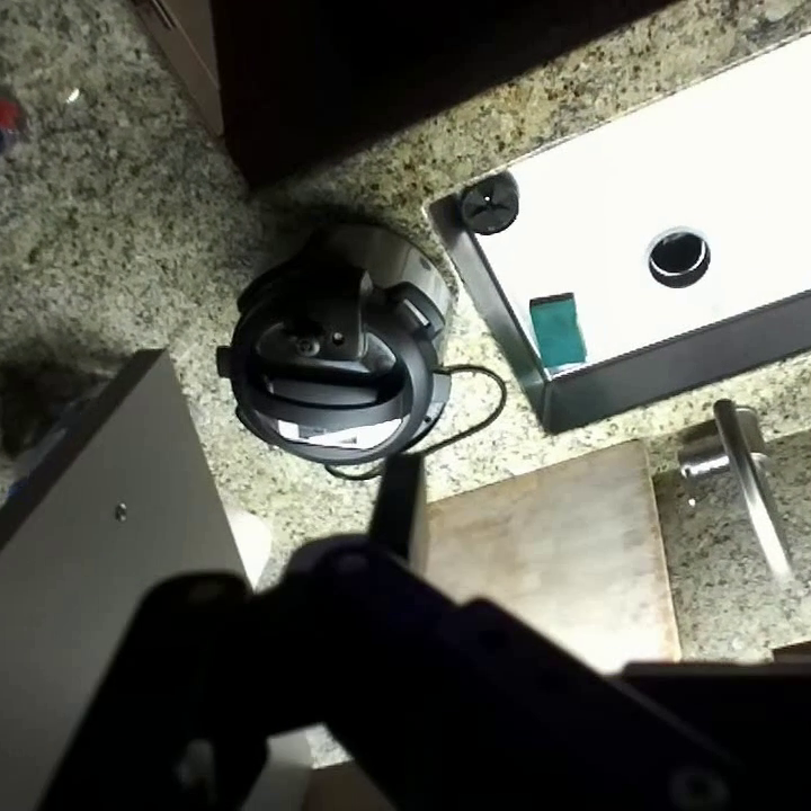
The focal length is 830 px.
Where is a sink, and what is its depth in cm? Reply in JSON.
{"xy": [732, 354], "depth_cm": 119.2}
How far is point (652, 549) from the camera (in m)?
1.05
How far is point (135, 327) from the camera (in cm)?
115.5
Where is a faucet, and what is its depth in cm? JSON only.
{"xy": [749, 483], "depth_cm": 83.4}
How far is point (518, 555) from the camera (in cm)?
114.6
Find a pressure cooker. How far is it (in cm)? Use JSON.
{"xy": [326, 361], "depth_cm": 86.0}
